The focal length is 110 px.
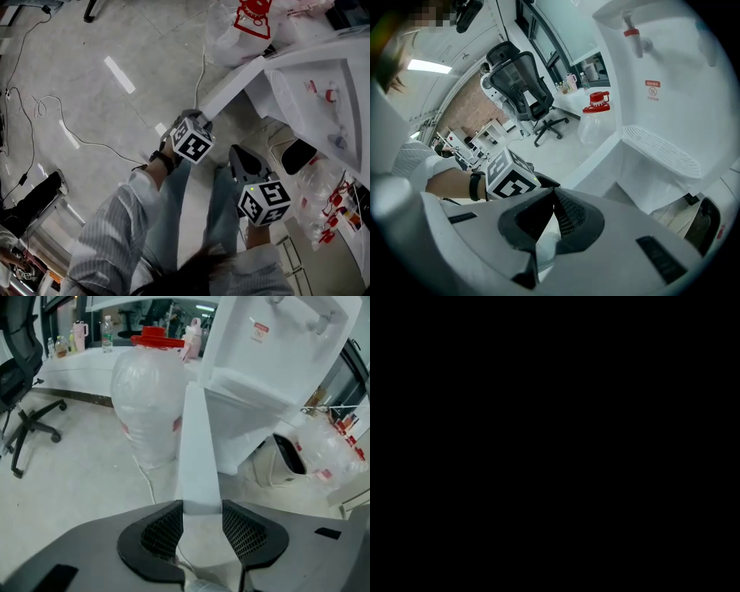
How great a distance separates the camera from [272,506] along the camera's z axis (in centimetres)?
46.5

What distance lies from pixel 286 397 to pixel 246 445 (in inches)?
10.36

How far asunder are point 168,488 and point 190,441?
42.6cm

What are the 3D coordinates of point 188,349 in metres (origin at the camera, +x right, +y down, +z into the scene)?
(0.003, -0.465, 0.456)

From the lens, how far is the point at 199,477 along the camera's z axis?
108 mm

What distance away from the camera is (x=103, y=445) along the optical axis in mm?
580

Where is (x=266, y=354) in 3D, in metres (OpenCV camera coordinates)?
(0.181, -0.212, 0.176)

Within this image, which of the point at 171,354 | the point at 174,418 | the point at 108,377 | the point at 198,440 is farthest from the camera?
the point at 108,377

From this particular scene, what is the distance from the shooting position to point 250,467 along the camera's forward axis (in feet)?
2.012

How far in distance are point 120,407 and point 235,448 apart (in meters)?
0.501

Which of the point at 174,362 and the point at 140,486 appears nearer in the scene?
the point at 174,362

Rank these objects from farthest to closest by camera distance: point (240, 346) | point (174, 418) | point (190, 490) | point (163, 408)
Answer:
1. point (174, 418)
2. point (163, 408)
3. point (240, 346)
4. point (190, 490)

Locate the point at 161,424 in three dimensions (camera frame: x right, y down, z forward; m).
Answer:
(-0.077, -0.066, 0.366)

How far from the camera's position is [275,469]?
423 millimetres

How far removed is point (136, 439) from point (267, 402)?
0.424 m

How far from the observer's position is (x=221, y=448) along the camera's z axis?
56.5cm

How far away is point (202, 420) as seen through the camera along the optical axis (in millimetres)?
144

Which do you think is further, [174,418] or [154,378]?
[174,418]

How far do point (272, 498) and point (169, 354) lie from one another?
0.822m

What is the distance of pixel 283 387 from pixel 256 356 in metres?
0.115

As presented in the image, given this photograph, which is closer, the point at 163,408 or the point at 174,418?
the point at 163,408

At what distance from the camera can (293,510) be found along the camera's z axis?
450 mm

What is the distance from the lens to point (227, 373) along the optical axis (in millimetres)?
216
